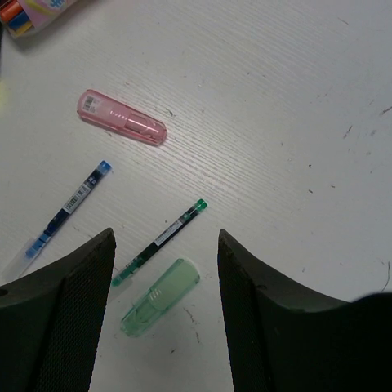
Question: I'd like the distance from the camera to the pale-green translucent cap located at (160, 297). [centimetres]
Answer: 27.9 centimetres.

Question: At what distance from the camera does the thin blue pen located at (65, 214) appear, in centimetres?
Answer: 28.5 centimetres.

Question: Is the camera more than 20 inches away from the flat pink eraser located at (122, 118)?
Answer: No.

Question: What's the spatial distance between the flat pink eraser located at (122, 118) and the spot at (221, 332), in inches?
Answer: 8.6 inches.

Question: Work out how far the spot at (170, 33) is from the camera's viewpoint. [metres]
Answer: 0.312 metres.

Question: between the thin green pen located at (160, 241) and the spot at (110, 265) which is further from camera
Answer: The thin green pen located at (160, 241).

